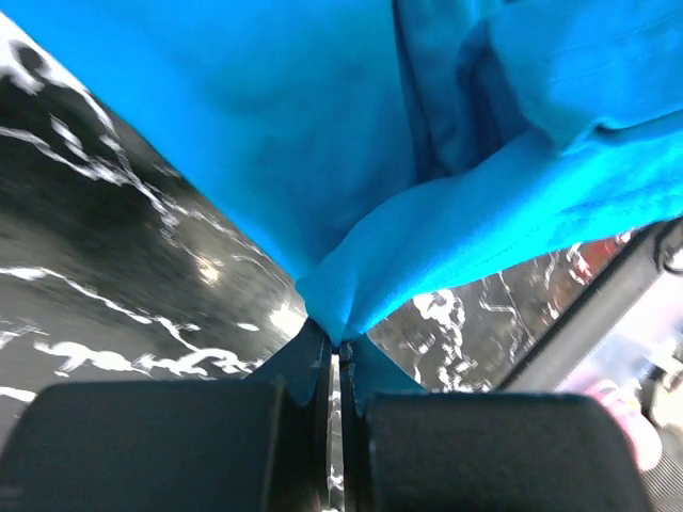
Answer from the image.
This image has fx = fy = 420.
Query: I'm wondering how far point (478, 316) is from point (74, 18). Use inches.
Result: Approximately 11.9 in.
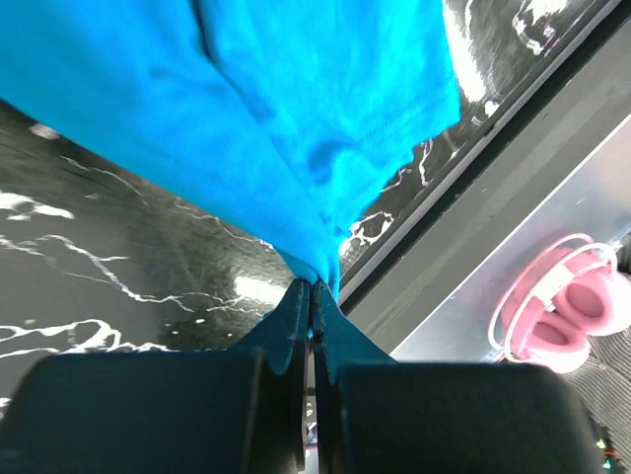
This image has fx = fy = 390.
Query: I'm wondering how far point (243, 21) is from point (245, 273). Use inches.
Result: Approximately 5.3 in.
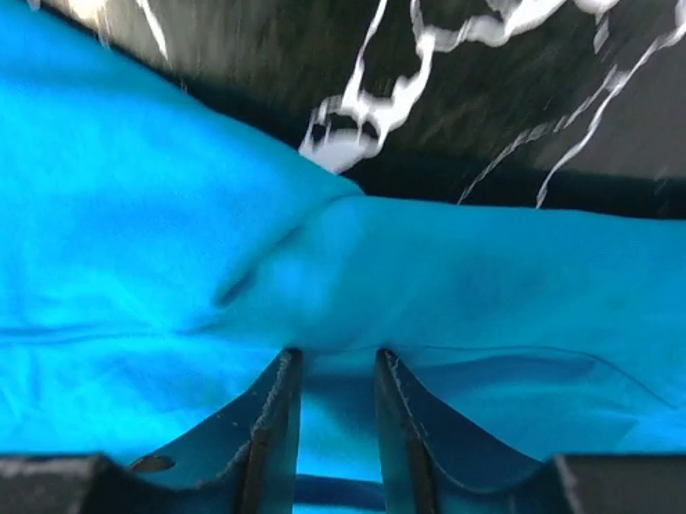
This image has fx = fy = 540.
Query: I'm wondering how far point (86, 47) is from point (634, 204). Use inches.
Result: Approximately 5.1 in.
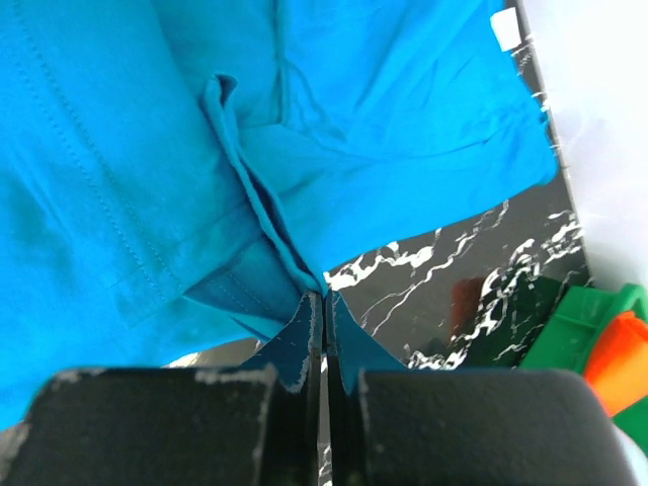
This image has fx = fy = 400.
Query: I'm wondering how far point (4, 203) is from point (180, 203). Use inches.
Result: Approximately 2.6 in.
